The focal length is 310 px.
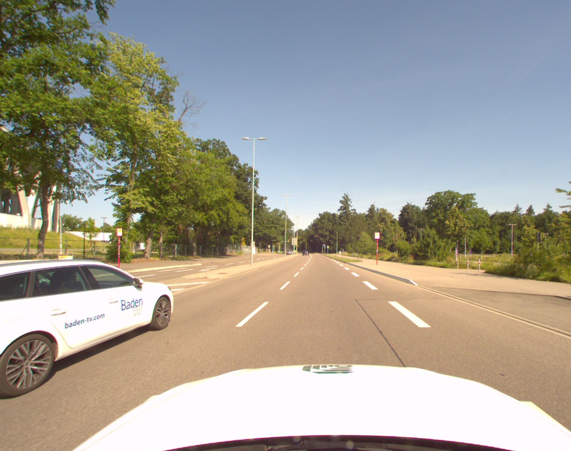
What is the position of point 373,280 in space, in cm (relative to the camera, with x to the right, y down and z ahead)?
(444, 275, 1482)

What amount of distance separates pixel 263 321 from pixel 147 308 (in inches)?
88.8

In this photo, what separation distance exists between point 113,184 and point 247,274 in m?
20.1

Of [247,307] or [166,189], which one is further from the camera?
[166,189]

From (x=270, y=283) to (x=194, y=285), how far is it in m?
3.39

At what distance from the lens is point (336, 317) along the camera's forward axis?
6.78m

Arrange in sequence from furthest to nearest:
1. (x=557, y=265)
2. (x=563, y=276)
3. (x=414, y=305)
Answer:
1. (x=557, y=265)
2. (x=563, y=276)
3. (x=414, y=305)

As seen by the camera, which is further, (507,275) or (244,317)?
(507,275)

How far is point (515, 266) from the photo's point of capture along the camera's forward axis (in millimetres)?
16815

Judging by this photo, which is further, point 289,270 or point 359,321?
point 289,270

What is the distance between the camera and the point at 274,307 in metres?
8.24

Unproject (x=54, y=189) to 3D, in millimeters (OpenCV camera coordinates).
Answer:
(-17269, -2583, 25984)

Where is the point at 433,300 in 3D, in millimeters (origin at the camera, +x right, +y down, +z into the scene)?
(4551, 2271, 8800)

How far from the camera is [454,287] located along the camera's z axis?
11384 millimetres

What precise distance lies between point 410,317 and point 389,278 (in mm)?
9730

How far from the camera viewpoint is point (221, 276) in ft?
59.3

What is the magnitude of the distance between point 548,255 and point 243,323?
1990 centimetres

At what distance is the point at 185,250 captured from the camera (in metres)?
61.0

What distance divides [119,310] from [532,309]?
9114 millimetres

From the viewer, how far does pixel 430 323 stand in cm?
595

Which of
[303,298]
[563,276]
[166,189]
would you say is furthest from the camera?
[166,189]

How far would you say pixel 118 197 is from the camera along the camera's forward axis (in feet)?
121

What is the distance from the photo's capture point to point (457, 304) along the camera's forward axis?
7900 millimetres
